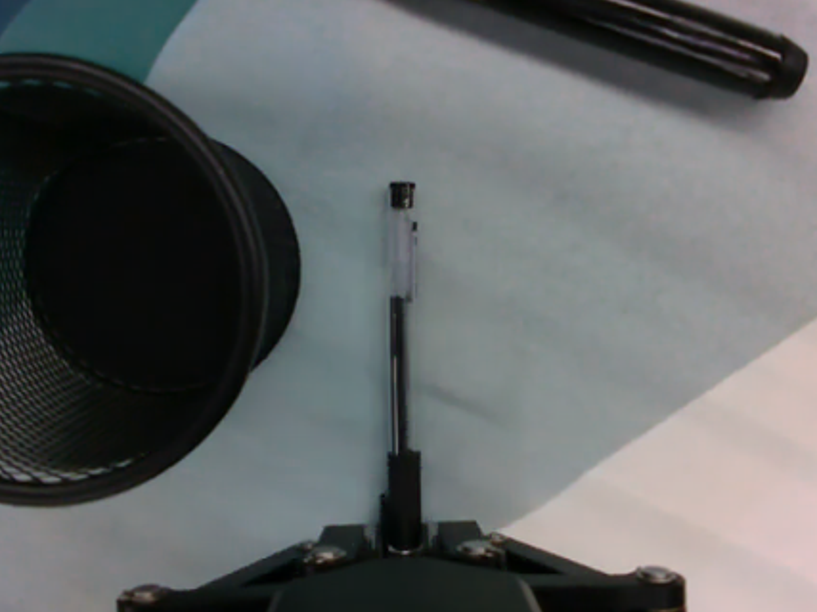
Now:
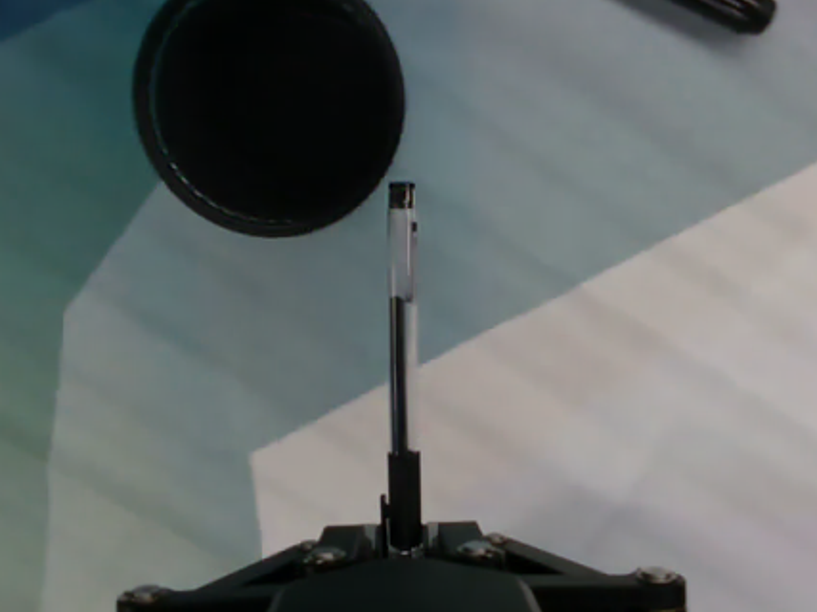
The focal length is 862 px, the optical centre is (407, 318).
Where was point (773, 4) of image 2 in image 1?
[804, 55]
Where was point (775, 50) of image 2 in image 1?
[812, 117]
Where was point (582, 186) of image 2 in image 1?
[562, 331]
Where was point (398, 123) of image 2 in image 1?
[243, 285]
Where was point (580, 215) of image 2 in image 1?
[564, 371]
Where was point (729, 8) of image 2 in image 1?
[742, 66]
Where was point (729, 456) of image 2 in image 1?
out of view
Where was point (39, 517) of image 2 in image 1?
out of view
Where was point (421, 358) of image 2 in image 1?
hidden
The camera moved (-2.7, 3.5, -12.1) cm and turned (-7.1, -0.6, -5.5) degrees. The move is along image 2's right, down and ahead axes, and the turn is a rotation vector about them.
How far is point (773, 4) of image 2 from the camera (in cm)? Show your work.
In image 1: (804, 55)
Lens distortion: small
Corrected for the turn = (804, 55) rotated by (7.1, 0.6, 5.5) degrees = (863, -26)
Disparity in x = 863 - 773 = 90 px
Pixels from centre = 863 - 407 = 456 px
Depth = (focal length * move right - pixels from centre * move ahead) / disparity = (862 * (-2.7) - 456 * (-12.1)) / 90 = (-2327.4 - (-5517.6)) / 90 = 3190.2 / 90 = 35.4 cm
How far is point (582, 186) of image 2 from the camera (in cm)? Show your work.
In image 1: (562, 331)
Lens distortion: small
Corrected for the turn = (562, 331) rotated by (7.1, 0.6, 5.5) degrees = (575, 239)
Disparity in y = 239 - 186 = 53 px
Pixels from centre = 239 - 318 = -79 px
Depth = (focal length * move down - pixels from centre * move ahead) / disparity = (862 * 3.5 - (-79) * (-12.1)) / 53 = (3017 - 955.9) / 53 = 2061.1 / 53 = 38.9 cm
